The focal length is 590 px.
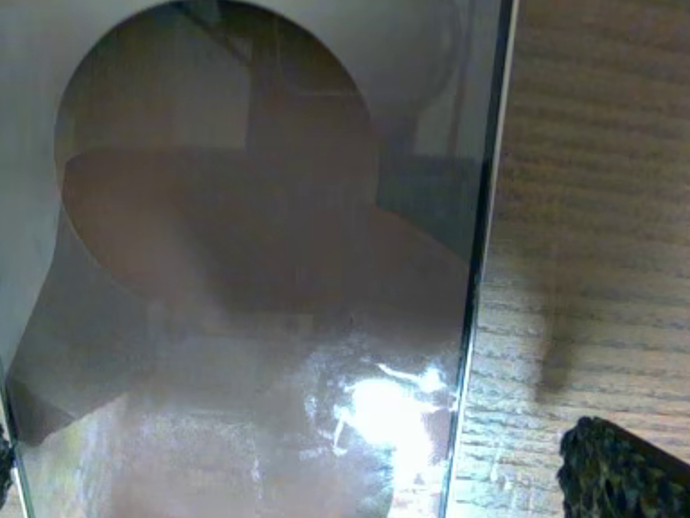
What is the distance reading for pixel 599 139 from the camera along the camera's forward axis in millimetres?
92

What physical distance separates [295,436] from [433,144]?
0.054 meters

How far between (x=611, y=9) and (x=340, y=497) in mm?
91

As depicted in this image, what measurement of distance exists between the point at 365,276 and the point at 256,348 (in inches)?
0.85

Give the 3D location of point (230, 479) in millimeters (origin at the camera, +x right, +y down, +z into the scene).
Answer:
(-21, 39, 103)

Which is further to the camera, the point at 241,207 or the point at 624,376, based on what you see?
the point at 624,376

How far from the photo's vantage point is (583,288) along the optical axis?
0.101 m

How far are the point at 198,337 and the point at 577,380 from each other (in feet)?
0.220

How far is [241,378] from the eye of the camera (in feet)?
0.320

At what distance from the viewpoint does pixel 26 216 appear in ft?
0.284

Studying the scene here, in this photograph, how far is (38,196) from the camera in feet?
0.280

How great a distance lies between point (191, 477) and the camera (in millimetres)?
103

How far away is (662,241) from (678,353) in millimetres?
22

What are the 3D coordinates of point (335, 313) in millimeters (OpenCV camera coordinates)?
(-2, 9, 96)

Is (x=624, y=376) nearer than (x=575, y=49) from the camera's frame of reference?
No

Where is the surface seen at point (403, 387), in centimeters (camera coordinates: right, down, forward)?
(1.0, 2.2, 10.3)

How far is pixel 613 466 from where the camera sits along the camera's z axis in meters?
0.089

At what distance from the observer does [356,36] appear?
8.1 centimetres

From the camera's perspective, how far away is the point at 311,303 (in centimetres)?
9.4
